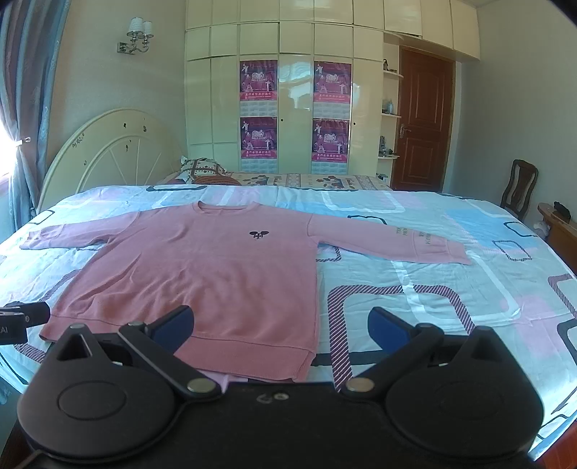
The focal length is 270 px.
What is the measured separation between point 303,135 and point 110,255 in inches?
99.08

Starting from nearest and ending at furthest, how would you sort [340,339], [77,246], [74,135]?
1. [340,339]
2. [77,246]
3. [74,135]

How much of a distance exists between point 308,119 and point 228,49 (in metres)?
1.149

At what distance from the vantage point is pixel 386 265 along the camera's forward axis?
514mm

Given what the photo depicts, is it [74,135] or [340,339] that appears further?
[74,135]

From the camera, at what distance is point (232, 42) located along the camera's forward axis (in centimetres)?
213.7

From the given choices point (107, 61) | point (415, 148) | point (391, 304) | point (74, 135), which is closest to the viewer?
point (391, 304)

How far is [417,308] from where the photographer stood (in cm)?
40.0

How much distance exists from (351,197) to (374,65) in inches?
92.20

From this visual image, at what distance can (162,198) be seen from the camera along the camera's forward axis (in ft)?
2.854

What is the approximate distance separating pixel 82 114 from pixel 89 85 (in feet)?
0.651

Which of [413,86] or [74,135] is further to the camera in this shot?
[413,86]

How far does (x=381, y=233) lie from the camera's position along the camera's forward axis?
63.1 cm

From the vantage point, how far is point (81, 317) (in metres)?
0.347

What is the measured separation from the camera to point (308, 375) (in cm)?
30.0

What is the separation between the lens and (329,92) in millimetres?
2427

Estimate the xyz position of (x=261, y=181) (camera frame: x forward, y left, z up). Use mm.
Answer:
(2101, 178, 517)

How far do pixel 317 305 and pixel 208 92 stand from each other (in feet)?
9.111

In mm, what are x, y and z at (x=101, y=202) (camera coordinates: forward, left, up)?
(828, 684, 164)

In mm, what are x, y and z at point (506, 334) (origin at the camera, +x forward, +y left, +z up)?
(319, -378, -150)

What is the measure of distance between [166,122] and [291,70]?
4.396 ft

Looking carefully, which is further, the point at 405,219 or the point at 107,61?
the point at 107,61

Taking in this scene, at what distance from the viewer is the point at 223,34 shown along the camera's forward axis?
2081mm
